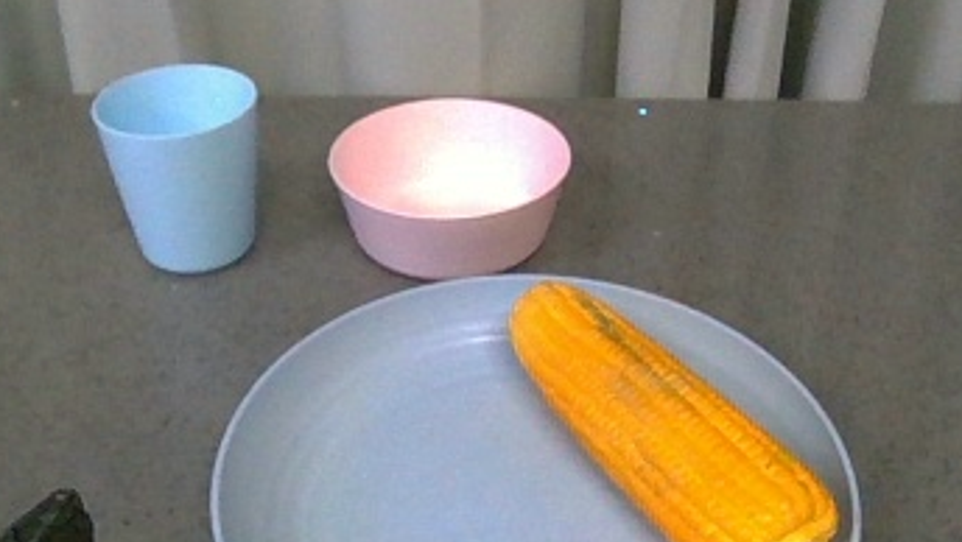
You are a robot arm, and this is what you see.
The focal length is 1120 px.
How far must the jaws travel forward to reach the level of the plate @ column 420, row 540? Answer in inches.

about 8.7 inches

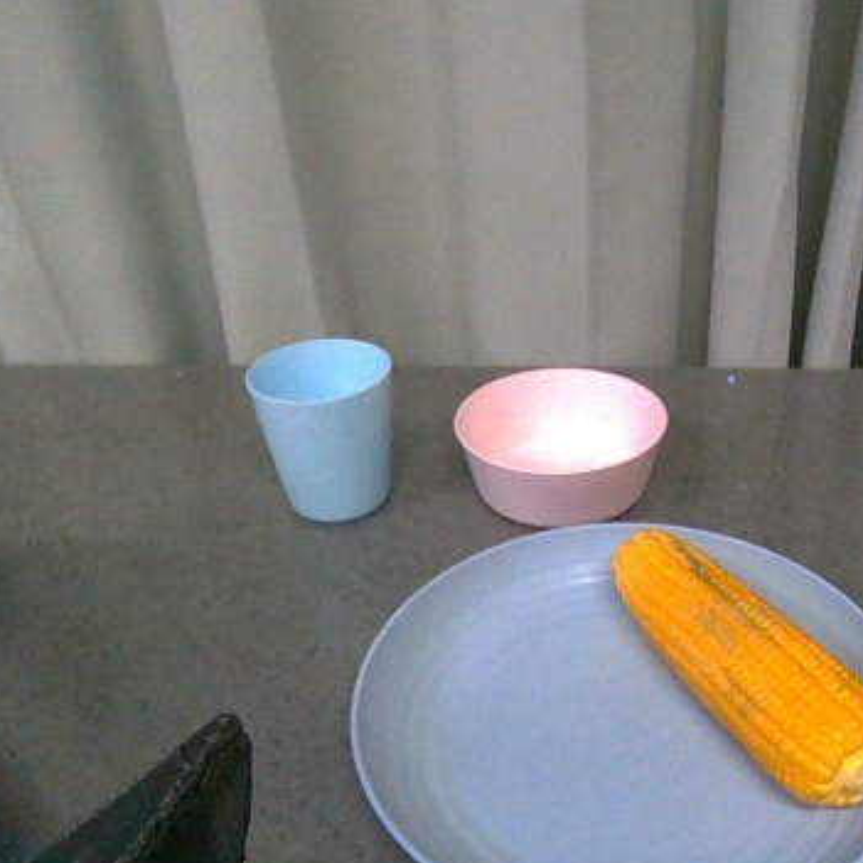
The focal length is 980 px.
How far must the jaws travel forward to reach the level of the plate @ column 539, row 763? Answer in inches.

about 8.5 inches

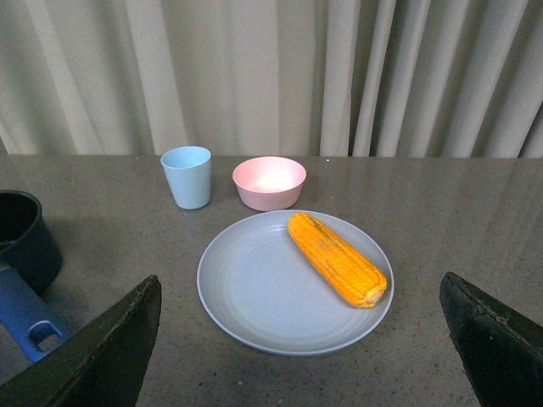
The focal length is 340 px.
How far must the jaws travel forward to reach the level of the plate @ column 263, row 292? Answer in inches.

about 8.5 inches

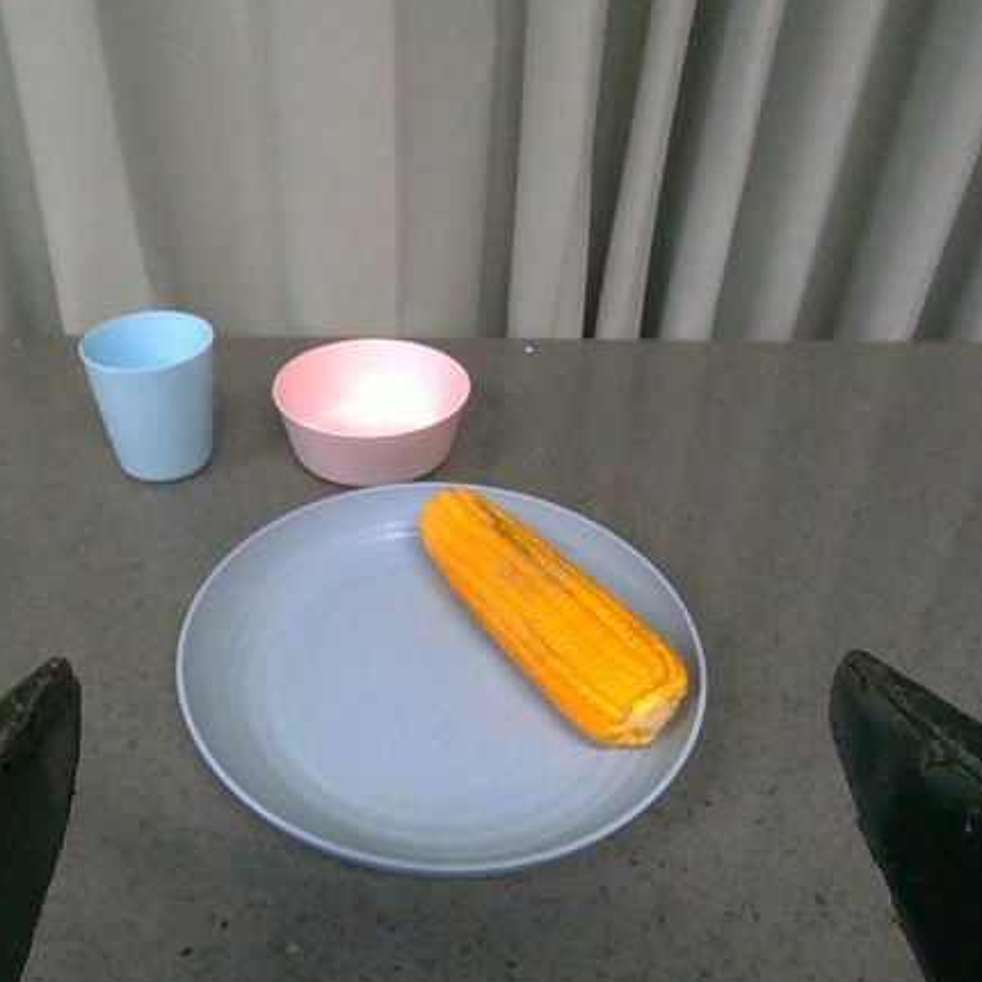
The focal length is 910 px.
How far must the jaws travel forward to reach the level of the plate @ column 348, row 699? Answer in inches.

about 8.7 inches

